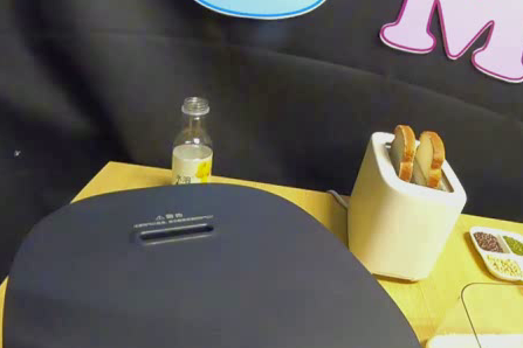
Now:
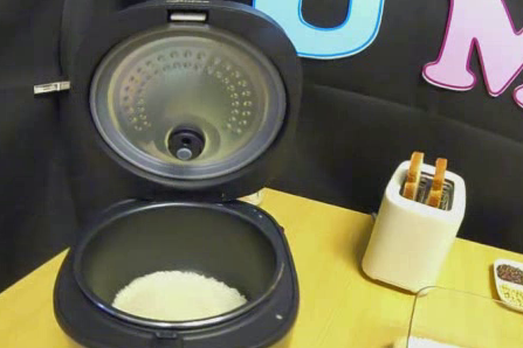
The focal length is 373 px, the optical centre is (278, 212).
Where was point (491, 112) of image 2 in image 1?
[449, 76]
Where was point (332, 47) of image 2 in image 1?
[279, 5]
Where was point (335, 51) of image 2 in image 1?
[282, 10]
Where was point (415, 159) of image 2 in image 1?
[406, 135]
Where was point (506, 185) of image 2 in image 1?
[460, 147]
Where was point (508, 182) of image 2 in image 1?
[462, 145]
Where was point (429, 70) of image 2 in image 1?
[388, 32]
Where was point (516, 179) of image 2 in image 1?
[470, 141]
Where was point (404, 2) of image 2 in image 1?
out of view
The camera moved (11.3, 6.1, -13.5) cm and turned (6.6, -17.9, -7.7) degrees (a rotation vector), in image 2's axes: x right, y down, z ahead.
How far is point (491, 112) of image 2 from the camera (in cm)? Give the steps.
Same point in image 1: (449, 76)
Lens distortion: too large to triangulate
Depth by eye ≈ 65.8 cm
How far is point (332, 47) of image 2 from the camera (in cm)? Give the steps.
Same point in image 1: (279, 5)
Lens distortion: too large to triangulate
Depth by eye ≈ 69.9 cm
